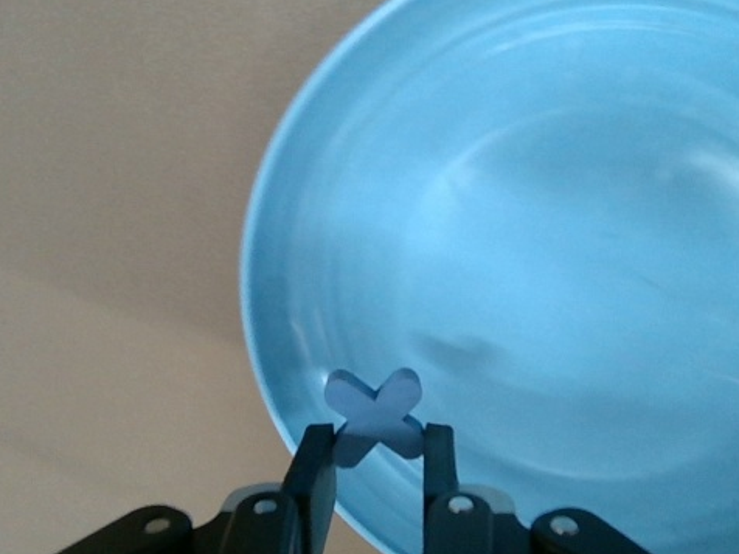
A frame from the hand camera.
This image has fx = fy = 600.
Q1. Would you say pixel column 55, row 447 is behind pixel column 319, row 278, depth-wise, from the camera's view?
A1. Yes.

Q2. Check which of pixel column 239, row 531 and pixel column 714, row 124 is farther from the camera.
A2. pixel column 714, row 124

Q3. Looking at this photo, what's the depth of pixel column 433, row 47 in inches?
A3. 5.9

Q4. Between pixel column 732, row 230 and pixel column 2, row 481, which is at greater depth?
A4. pixel column 2, row 481

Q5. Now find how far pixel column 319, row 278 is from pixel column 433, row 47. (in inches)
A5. 3.0

